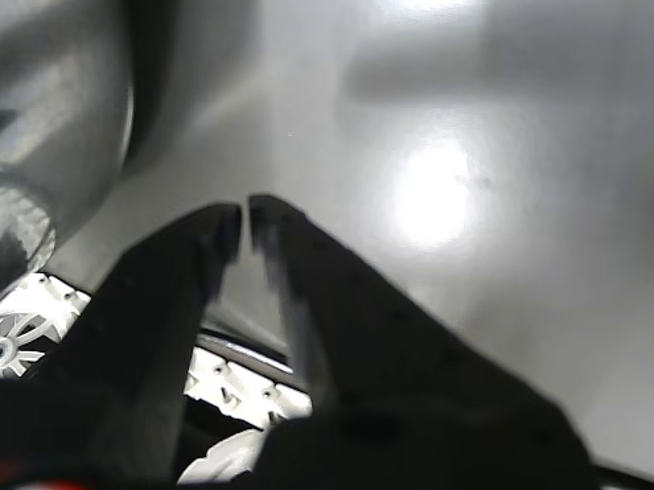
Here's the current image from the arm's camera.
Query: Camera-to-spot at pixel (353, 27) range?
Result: About 12.2 cm
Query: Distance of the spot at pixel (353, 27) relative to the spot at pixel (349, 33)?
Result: About 0.2 cm
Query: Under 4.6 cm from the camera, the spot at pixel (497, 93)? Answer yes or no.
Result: No
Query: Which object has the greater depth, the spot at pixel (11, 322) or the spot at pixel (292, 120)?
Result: The spot at pixel (11, 322)
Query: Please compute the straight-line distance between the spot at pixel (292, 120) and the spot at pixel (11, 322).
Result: About 22.0 cm
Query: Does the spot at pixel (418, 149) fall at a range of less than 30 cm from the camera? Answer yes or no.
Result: Yes
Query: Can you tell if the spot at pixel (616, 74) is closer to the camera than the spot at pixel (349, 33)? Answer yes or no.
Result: Yes
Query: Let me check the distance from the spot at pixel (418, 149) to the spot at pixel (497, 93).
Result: About 2.7 cm
